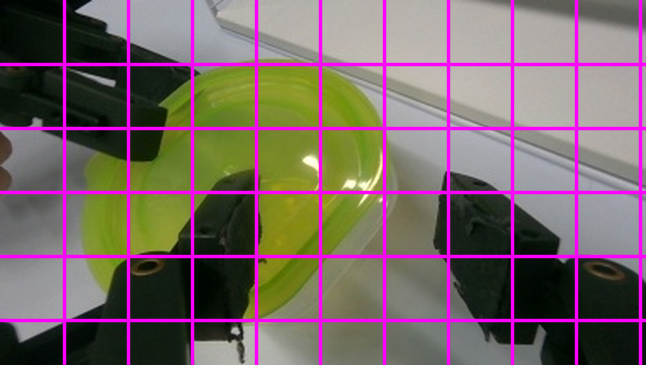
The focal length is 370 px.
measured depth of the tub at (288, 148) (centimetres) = 13
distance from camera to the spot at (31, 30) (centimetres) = 16
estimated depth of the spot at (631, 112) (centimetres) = 15
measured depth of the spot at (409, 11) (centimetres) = 23
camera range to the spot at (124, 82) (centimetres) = 18
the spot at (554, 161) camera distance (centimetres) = 16
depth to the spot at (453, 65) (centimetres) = 19
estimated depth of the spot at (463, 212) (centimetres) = 9
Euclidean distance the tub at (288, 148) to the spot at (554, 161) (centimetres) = 12
